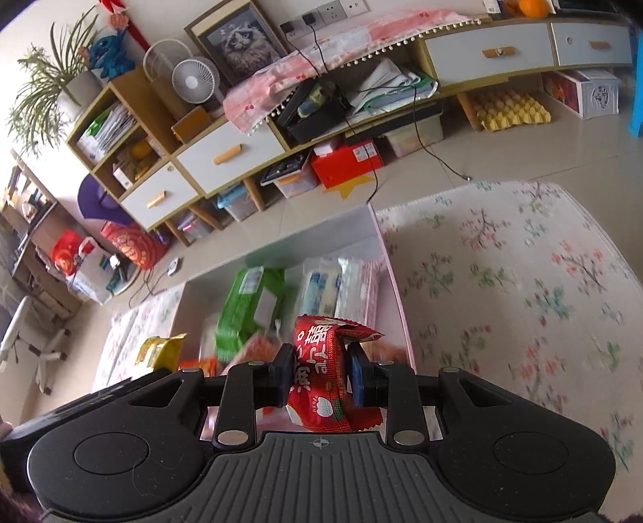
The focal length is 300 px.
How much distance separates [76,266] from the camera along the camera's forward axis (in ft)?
4.350

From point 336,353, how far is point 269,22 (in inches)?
46.09

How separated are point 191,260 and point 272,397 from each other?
4.196 ft

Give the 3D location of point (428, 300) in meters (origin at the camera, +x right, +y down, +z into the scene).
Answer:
(0.093, 0.020, 0.251)

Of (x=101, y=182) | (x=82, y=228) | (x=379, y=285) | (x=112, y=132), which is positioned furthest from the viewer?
(x=82, y=228)

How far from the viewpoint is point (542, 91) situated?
848 mm

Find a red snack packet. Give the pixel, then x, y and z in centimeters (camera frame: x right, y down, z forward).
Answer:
(322,374), at (0.0, 4.1, 12.2)

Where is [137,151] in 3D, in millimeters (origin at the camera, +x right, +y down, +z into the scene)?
(-810, -553, 1050)

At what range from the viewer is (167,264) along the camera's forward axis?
1333mm

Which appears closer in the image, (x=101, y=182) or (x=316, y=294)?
(x=316, y=294)

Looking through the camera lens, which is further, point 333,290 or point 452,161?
point 452,161

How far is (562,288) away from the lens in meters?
0.191

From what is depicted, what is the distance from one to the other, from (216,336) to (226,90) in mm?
1068

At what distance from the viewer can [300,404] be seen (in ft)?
0.408

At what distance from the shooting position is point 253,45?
33.22 inches

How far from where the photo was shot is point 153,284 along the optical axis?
1301 mm

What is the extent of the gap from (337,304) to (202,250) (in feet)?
3.712

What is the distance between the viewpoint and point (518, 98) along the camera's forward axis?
82.5 centimetres
